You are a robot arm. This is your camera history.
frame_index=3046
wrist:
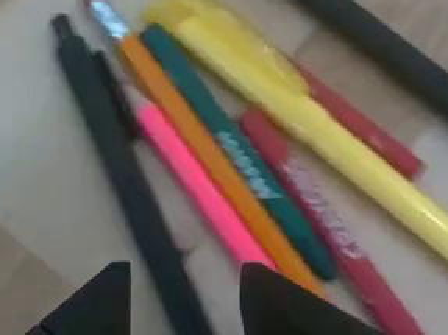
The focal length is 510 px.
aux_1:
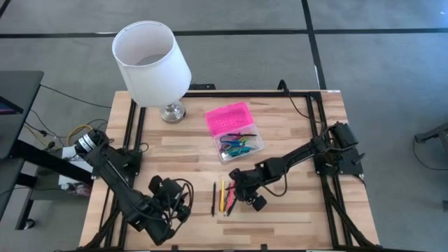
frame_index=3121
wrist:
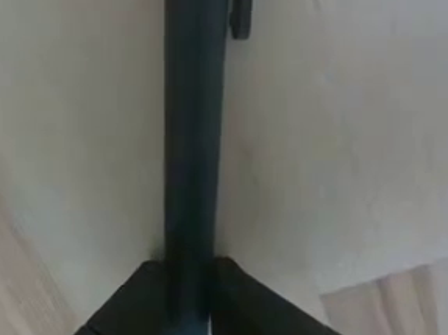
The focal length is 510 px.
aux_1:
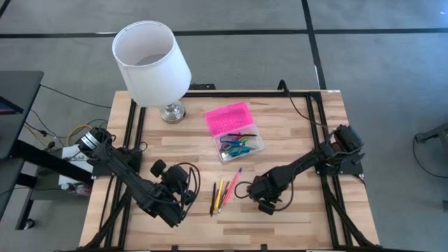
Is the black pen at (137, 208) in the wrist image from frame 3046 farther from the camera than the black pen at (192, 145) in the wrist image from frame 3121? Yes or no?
yes
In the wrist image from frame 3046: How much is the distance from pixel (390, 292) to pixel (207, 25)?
9.0 cm
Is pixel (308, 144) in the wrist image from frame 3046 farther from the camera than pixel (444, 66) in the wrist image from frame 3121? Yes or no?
yes
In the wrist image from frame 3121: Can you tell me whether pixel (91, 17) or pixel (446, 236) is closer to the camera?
pixel (91, 17)
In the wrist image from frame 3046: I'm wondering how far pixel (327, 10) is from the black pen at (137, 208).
8.8 cm
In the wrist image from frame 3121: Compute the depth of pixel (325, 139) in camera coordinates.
9.4 cm
